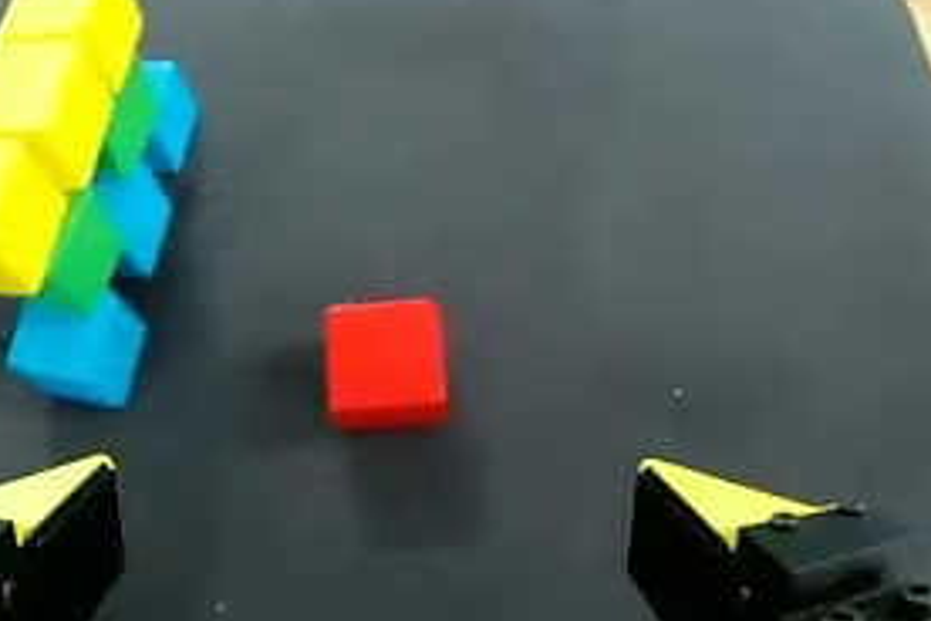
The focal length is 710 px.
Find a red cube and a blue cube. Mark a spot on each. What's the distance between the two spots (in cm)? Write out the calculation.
Red cube: pixel (382, 349), depth ≈ 19.0 cm
Blue cube: pixel (133, 197), depth ≈ 22.2 cm
Difference across the image ≈ 9.1 cm
Depth difference = 22.2 - 19.0 = 3.2 cm
Distance = √(difference across the image² + depth difference²) = √(9.1² + 3.2²) = 9.6 cm
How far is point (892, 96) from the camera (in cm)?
25.7
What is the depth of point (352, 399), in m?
0.183
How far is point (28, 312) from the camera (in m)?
0.198
